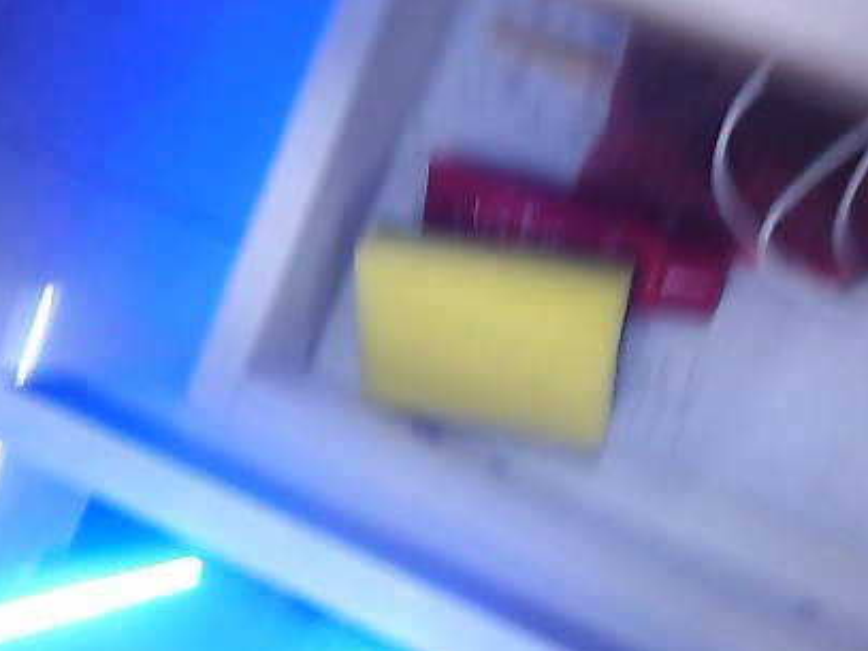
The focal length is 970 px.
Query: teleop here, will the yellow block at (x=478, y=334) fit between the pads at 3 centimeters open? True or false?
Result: False.
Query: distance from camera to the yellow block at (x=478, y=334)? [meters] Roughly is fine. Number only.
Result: 0.36
